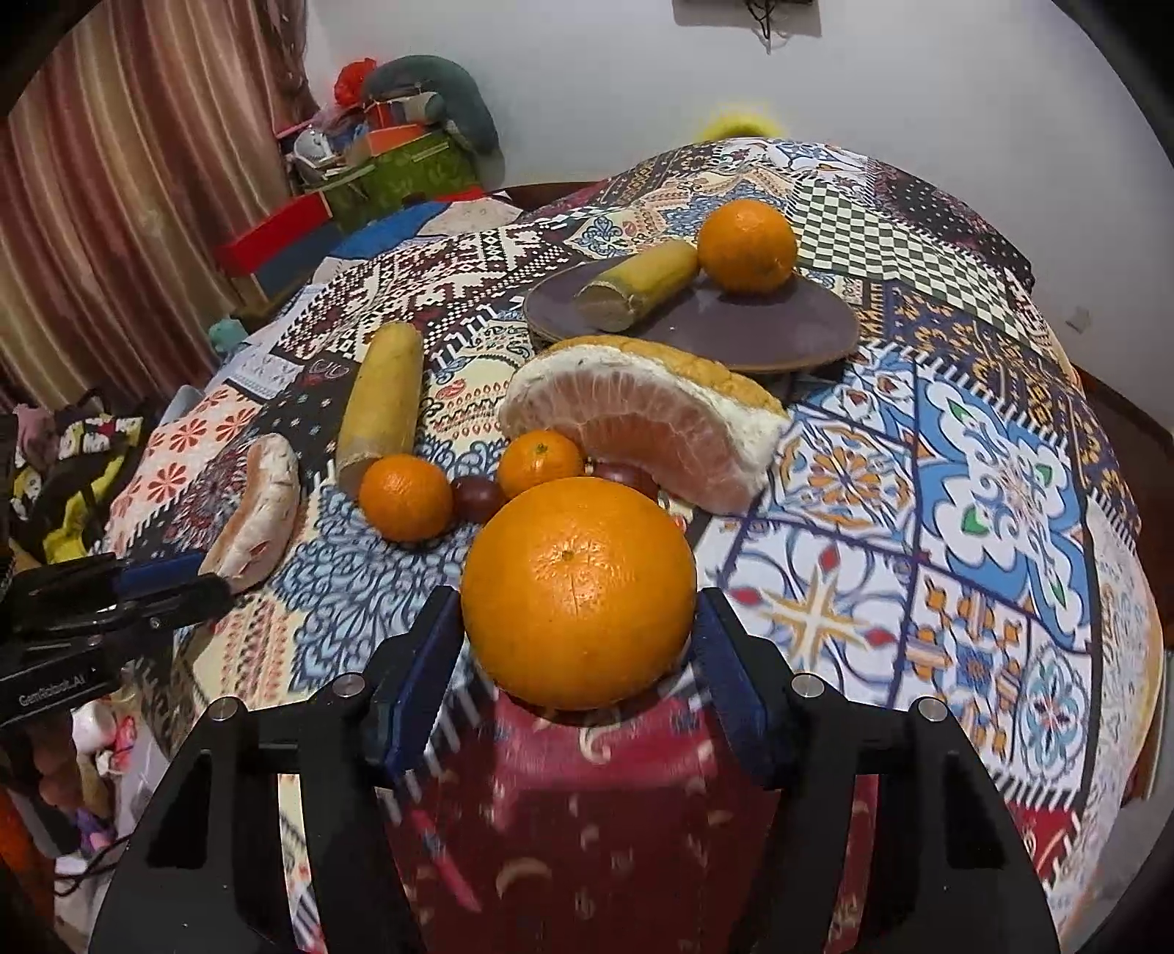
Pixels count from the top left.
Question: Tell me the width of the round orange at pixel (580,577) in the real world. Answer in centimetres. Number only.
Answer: 5.9

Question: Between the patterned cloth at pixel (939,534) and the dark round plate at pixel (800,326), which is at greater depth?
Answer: dark round plate

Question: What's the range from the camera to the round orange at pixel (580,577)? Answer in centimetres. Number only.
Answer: 10.0

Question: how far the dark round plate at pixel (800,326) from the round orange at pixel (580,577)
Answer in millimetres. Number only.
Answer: 205

